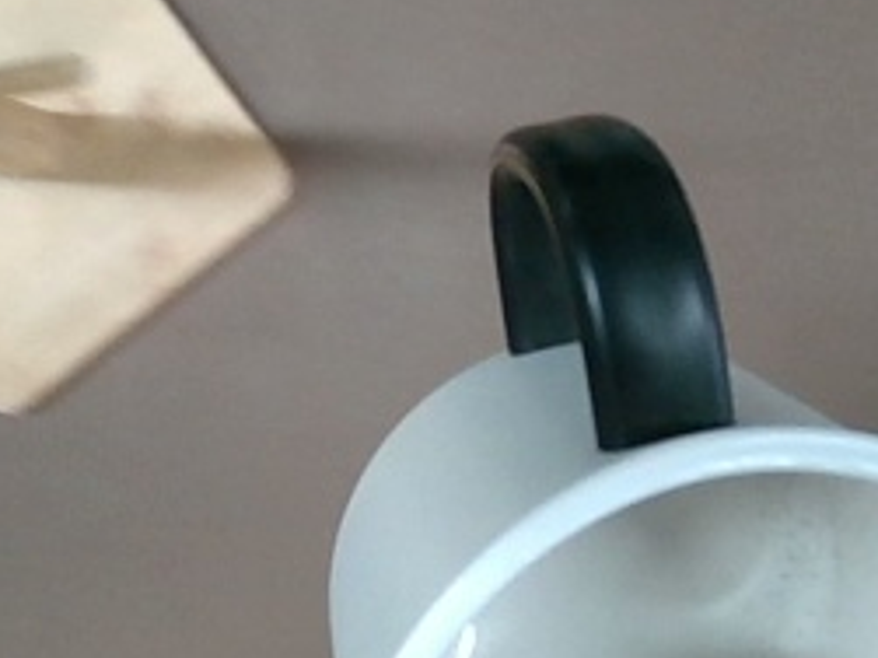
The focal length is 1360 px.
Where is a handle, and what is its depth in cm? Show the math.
Position in the image: (599, 257)
Edge pixels: (572, 122), (637, 444)
Size in the image = √((637 − 572)² + (444 − 122)²) = 328 px
True size ≈ 3.9 cm
Depth = focal length × true size / size in the image = 1360 × 3.9 / 328 = 16.2 cm
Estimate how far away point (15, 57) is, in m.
0.557
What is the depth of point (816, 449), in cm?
14.5
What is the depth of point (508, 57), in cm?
53.7
